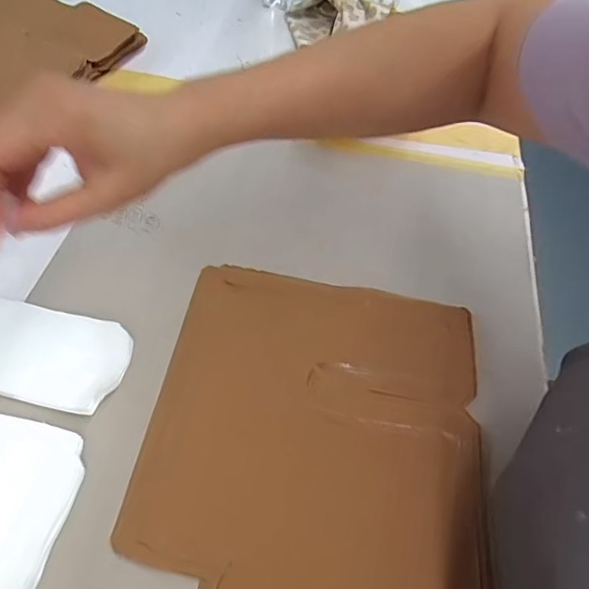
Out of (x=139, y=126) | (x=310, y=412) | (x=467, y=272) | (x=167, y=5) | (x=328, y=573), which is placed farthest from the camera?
(x=167, y=5)

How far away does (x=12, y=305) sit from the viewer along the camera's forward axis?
13.69 inches

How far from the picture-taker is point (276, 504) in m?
0.31

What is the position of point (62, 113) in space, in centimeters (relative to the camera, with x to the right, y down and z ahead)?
(-10.6, -8.2, 21.7)

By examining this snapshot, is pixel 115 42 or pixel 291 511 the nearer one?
pixel 291 511

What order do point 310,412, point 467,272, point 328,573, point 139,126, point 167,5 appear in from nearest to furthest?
1. point 139,126
2. point 328,573
3. point 310,412
4. point 467,272
5. point 167,5

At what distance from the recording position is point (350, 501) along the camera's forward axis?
12.54 inches

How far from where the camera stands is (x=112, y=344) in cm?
34.0

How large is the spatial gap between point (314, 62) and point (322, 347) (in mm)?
189

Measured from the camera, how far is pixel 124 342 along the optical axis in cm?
34.1

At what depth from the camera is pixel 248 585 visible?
293 millimetres

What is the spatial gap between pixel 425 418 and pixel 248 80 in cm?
23.6

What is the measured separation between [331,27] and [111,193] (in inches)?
17.30

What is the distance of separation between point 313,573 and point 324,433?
0.07 meters

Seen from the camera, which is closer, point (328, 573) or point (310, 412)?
point (328, 573)

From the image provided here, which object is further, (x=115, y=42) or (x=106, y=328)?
(x=115, y=42)

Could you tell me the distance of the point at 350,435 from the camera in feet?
1.10

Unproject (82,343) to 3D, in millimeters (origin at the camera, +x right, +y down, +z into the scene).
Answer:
(-142, 31, 341)

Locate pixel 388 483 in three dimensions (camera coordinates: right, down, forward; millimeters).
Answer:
(54, 108, 324)

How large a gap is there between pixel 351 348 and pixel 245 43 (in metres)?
0.43

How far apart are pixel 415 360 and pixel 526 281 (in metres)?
0.15

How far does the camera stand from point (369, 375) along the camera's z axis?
0.36 m

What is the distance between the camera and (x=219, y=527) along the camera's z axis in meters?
0.30
